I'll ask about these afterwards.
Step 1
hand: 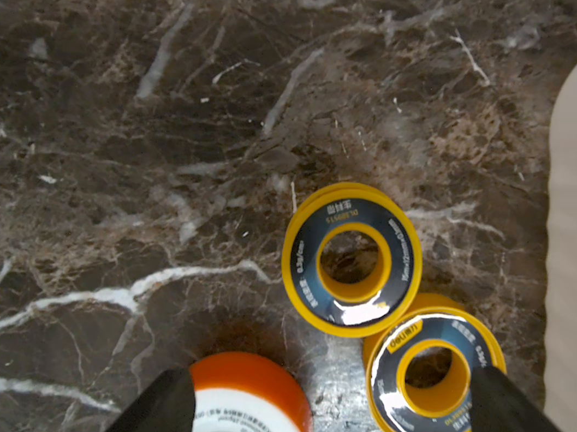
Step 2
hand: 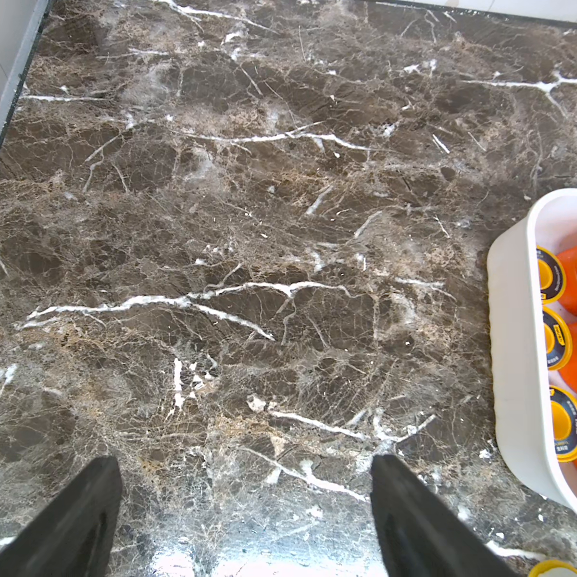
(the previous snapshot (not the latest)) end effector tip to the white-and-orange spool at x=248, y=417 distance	0.062 m
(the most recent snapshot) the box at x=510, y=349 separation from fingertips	0.288 m
